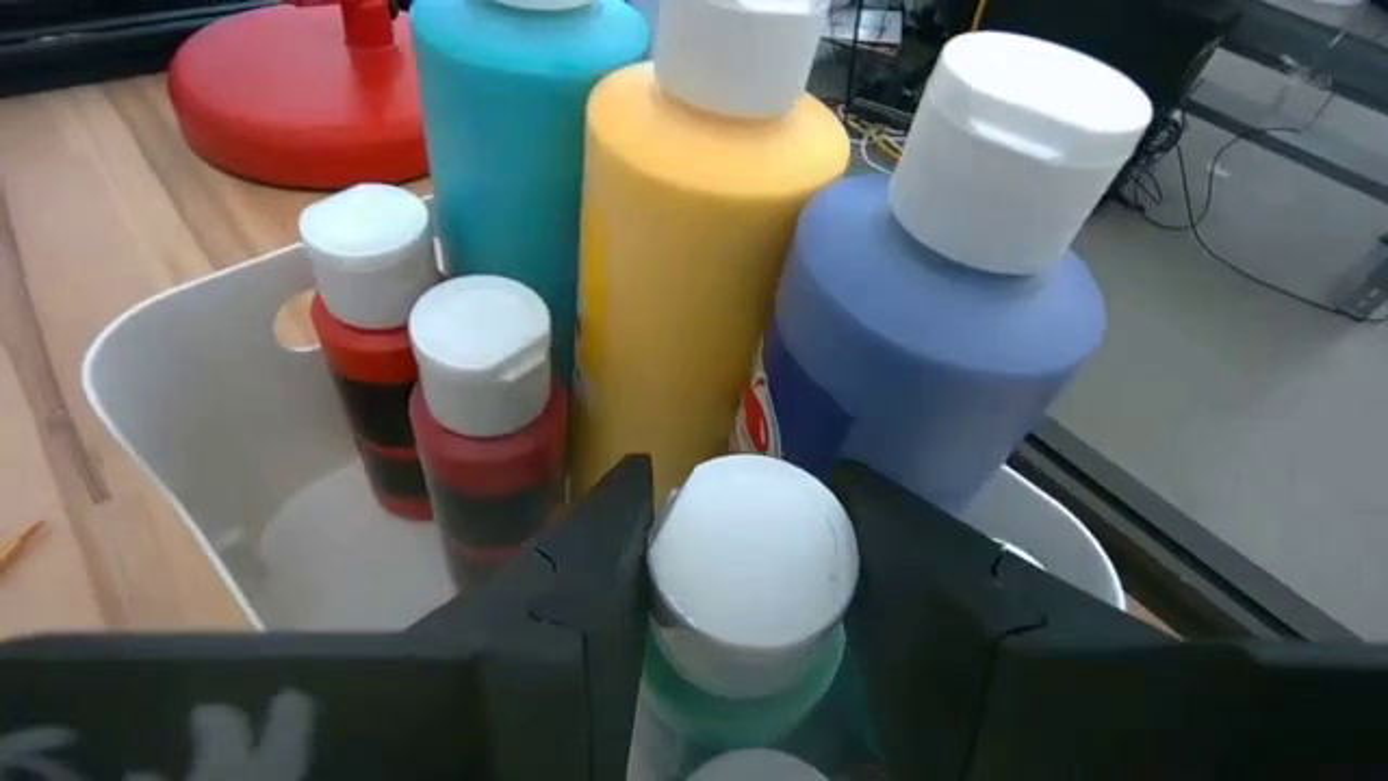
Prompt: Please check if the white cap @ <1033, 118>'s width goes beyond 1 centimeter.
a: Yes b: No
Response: a: Yes

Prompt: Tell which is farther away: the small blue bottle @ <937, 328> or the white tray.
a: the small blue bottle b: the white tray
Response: b: the white tray

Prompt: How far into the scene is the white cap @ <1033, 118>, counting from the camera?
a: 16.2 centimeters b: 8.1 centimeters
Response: b: 8.1 centimeters

